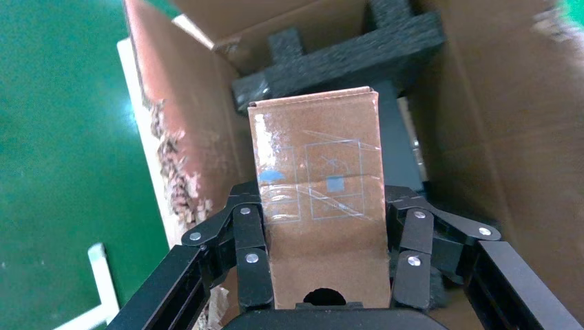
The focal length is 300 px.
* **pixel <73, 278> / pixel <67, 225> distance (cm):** 9.1
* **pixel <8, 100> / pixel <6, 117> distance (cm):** 3.0
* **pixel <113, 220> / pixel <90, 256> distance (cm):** 7.6
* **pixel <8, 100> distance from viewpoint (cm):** 51.4
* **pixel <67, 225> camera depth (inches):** 20.1
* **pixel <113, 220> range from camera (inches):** 19.5
